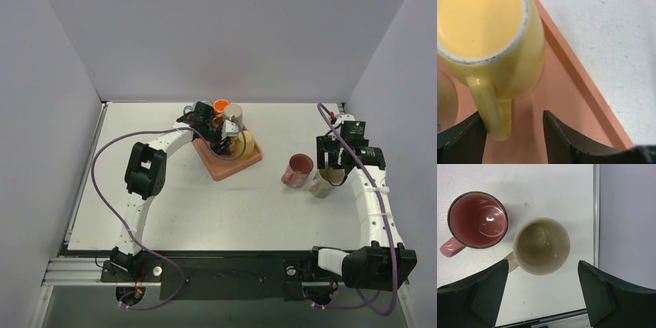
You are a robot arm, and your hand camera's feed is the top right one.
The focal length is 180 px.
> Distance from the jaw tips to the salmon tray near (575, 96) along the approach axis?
1.3 inches
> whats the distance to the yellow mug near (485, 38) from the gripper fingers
3.2 inches
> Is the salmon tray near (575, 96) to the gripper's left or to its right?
right
